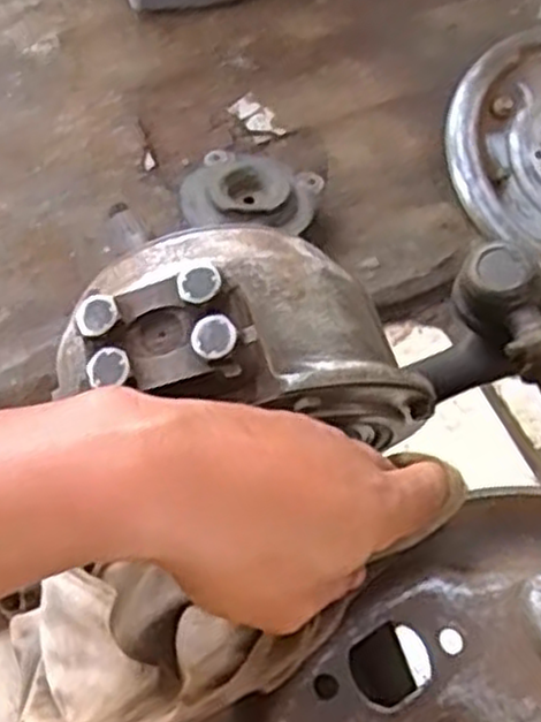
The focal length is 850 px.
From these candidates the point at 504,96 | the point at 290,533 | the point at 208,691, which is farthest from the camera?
the point at 504,96

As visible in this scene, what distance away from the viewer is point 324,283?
1.336 feet

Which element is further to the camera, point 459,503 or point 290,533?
point 459,503

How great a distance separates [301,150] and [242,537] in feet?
2.342

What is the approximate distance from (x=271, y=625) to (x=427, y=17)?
90.4 cm

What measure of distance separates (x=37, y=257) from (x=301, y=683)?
0.581 meters

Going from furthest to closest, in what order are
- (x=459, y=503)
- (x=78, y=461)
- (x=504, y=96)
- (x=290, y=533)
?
(x=504, y=96) > (x=459, y=503) > (x=290, y=533) > (x=78, y=461)

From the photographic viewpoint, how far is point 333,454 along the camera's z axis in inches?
11.56

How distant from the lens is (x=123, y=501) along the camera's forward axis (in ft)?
0.803

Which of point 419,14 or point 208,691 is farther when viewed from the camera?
point 419,14

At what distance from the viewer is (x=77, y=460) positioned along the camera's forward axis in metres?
0.242

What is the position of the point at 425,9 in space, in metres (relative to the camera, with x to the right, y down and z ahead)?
(0.189, -0.429, 1.019)

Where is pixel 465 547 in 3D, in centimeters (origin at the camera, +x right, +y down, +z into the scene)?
(7.8, 7.5, 36.5)

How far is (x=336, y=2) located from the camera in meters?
1.016

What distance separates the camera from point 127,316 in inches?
13.93

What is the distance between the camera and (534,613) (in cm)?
34.1

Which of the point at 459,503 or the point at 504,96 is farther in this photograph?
the point at 504,96

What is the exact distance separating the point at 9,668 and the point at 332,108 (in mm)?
644

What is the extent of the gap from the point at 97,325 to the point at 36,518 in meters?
0.122

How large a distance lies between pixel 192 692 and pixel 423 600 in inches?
3.68

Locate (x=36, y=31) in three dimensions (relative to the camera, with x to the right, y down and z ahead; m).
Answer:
(-0.277, -0.390, 0.954)

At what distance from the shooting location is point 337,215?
2.823ft

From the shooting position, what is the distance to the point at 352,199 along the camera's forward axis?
2.881 ft
